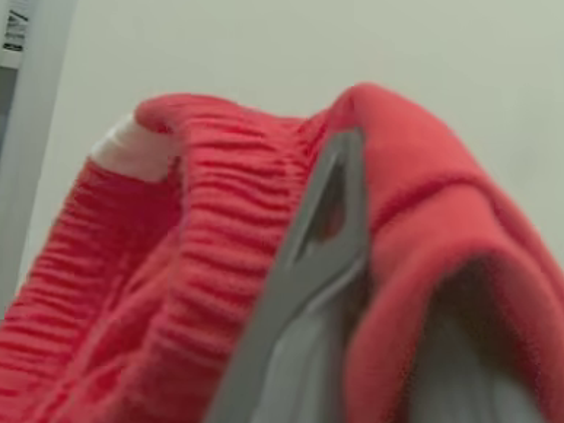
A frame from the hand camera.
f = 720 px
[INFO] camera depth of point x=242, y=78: 70 cm
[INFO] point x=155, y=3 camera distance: 65 cm
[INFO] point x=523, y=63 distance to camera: 82 cm
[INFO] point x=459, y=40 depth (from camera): 78 cm
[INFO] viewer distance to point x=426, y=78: 78 cm
